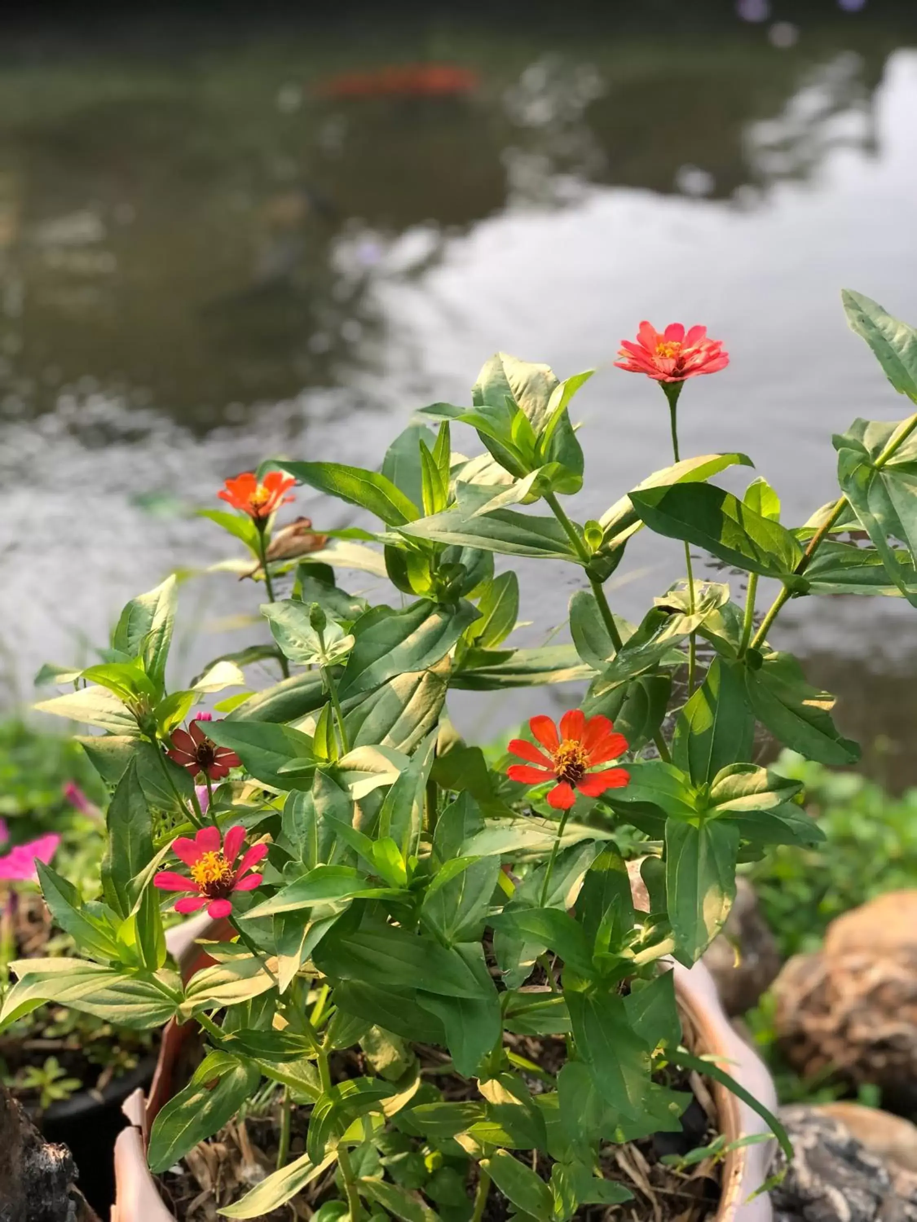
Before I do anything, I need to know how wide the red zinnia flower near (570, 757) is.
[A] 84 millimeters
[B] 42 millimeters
B
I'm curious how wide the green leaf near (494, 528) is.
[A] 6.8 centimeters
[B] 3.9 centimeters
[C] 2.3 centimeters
C
